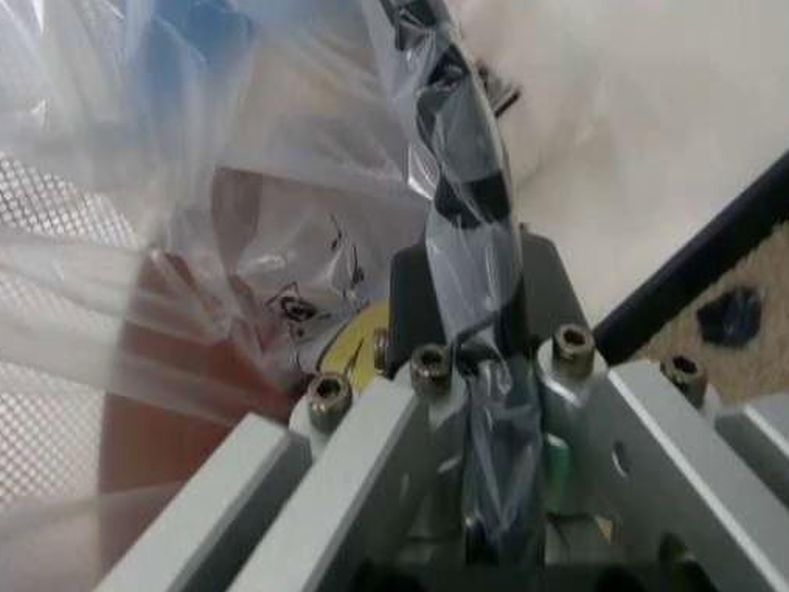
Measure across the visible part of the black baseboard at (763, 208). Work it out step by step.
Physical size ≈ 4.2 cm
Edges: (746, 189), (777, 224)
Size in pixels = sqrt((777 - 746)^2 + (224 - 189)^2) = 47 px
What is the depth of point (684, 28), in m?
0.380
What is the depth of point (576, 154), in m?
0.430
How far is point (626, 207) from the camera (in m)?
0.455
